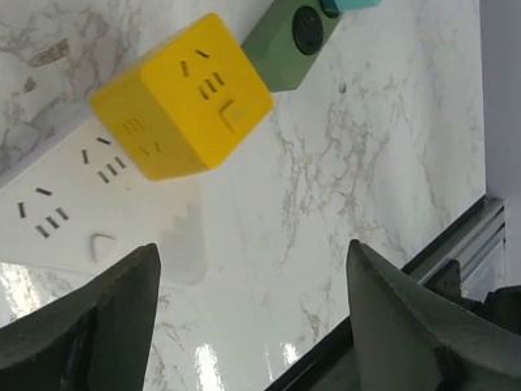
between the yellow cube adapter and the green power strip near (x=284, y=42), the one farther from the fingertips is the green power strip.
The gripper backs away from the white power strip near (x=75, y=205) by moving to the right.
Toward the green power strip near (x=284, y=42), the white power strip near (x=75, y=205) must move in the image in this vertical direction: up.
